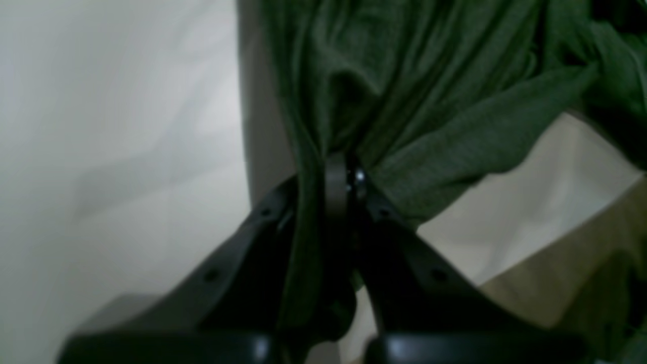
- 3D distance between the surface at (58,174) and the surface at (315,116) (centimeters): 9.7
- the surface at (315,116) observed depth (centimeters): 12.0
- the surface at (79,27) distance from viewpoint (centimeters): 9.8
